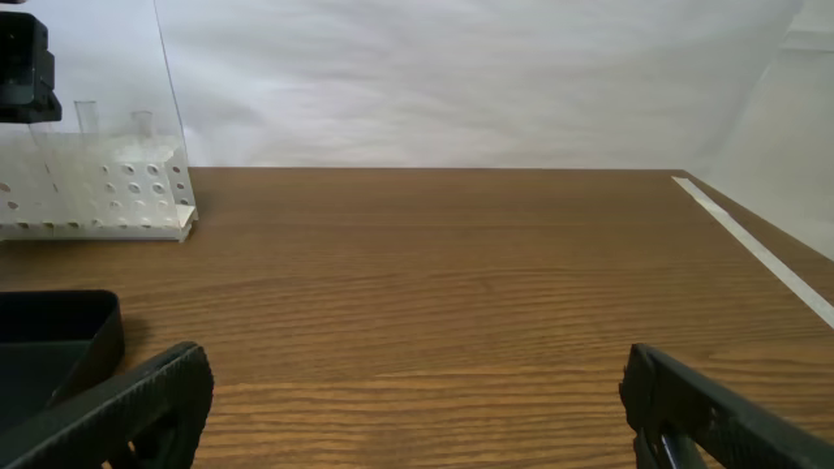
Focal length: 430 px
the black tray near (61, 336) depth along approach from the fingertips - 5.2in
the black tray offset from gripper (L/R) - left by 10.6in
